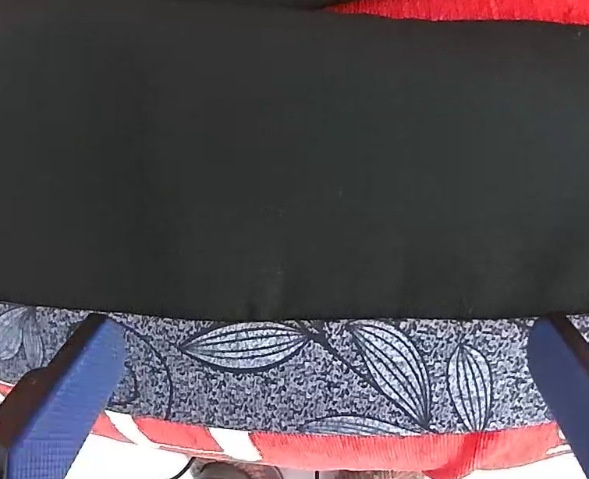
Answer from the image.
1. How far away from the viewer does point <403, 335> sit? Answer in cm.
17.0 cm, roughly.
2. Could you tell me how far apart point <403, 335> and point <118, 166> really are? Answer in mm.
Straight line: 126 mm.
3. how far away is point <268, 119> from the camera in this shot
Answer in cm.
Estimated at 16.6 cm.
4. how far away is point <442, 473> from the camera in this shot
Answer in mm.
About 222 mm.
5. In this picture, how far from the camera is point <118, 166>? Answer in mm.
I'd say 180 mm.
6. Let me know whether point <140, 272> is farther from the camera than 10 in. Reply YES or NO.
NO.
